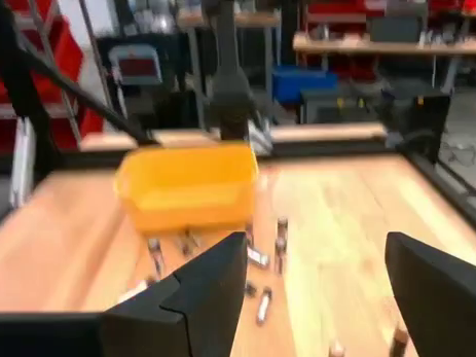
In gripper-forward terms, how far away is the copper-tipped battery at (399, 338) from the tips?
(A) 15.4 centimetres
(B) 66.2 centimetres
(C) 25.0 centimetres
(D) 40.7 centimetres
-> A
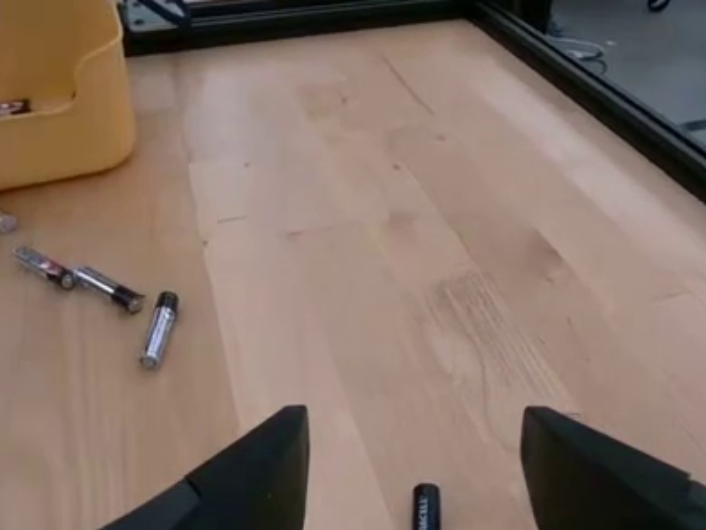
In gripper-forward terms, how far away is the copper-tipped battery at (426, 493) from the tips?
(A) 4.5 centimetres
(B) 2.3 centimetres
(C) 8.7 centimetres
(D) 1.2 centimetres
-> C
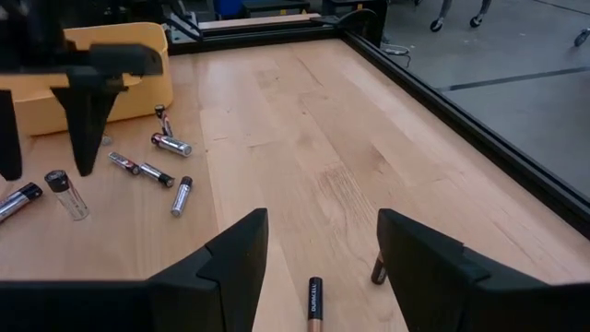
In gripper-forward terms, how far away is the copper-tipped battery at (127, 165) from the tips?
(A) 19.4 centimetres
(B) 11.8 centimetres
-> A
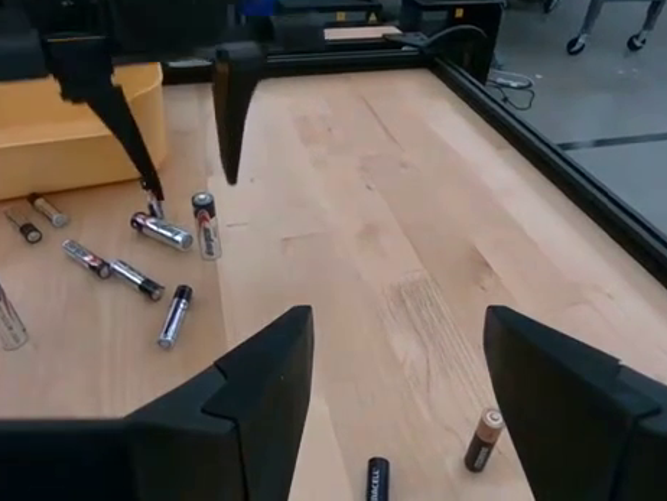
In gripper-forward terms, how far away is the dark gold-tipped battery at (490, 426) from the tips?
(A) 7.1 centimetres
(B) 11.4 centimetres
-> A
